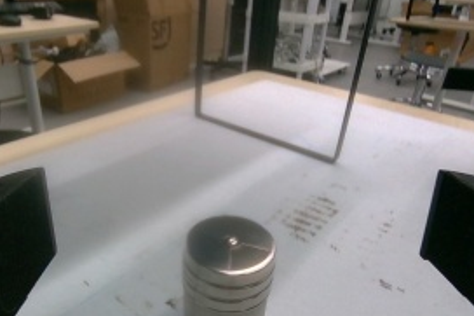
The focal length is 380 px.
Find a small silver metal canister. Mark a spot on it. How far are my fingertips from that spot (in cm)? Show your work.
Where the fingertips would meet: pixel (231, 193), depth ≈ 11.4 cm
Small silver metal canister: pixel (230, 247), depth ≈ 16.5 cm
Forward = object depth - fingertip depth = 16.5 - 11.4 = 5.1 cm
Right of the fingertips ≈ 0.4 cm
Down from the fingertips ≈ 2.7 cm
Distance = sqrt(forward^2 + right^2 + down^2) = sqrt(5.1^2 + 0.4^2 + 2.7^2) = 5.8 cm
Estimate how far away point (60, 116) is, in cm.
229.3
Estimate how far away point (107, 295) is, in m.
0.239
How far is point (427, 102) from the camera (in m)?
2.475
